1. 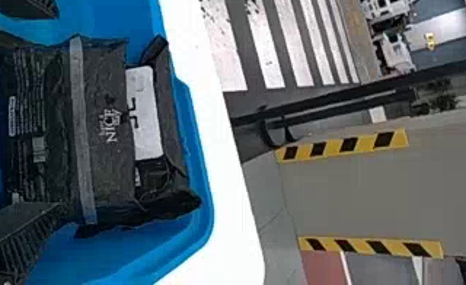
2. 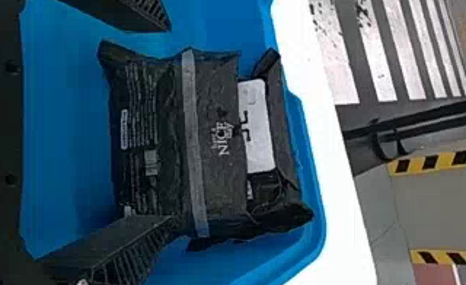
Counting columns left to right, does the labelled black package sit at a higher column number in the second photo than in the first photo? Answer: yes
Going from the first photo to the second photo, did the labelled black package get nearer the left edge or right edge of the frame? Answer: right edge
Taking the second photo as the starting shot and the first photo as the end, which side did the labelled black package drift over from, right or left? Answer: right
